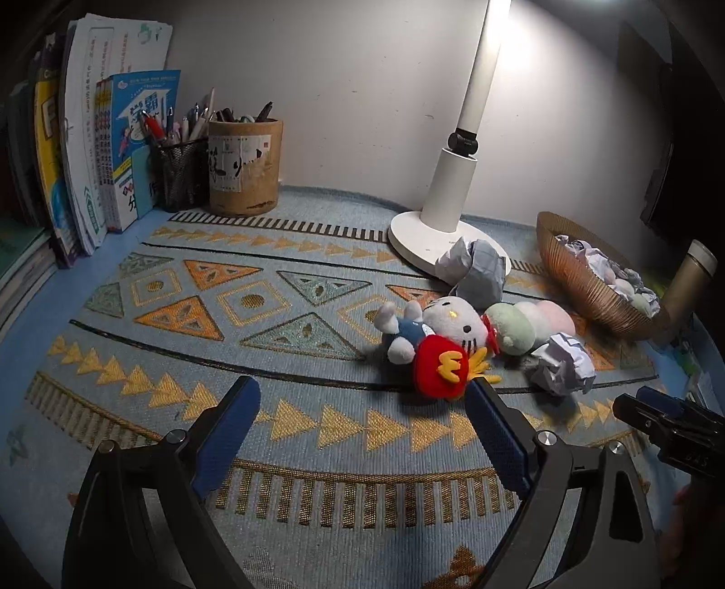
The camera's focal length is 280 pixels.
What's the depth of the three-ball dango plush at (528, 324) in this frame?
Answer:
I'd say 196 mm.
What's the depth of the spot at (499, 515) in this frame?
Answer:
I'd say 109 mm.
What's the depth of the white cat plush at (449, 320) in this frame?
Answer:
I'd say 176 mm.
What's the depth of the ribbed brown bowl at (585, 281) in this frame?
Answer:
I'd say 225 mm.
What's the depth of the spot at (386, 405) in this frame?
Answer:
I'd say 162 mm.
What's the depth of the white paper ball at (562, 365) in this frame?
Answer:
I'd say 156 mm.
